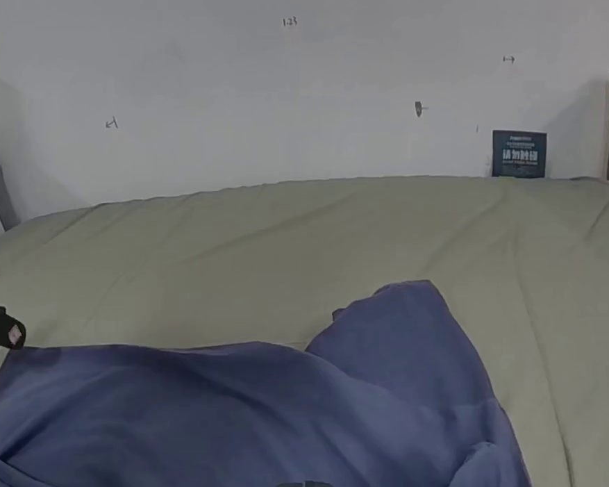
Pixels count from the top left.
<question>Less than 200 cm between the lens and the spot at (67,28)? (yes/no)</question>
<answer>Yes.</answer>
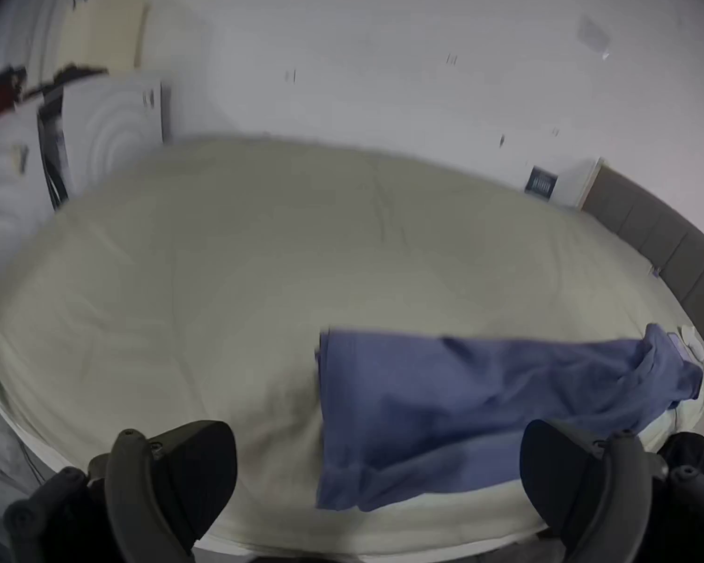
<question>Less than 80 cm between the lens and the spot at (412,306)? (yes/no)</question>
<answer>Yes.</answer>
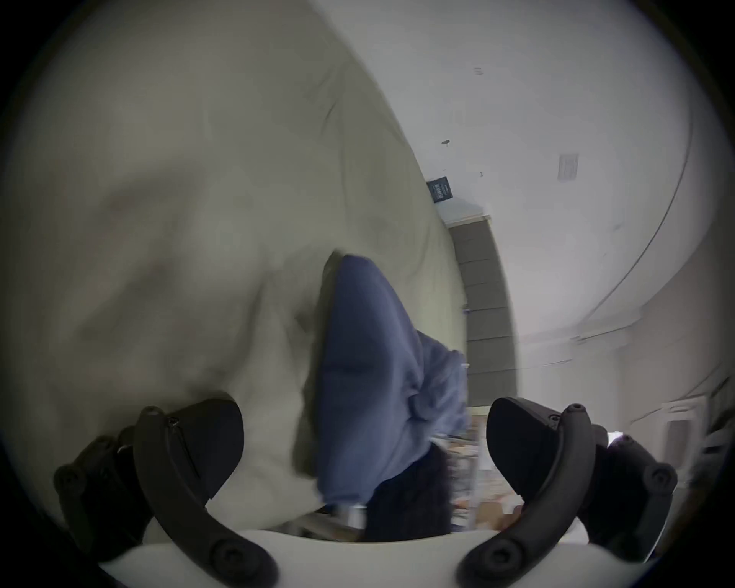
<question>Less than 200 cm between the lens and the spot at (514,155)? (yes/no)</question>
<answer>Yes.</answer>
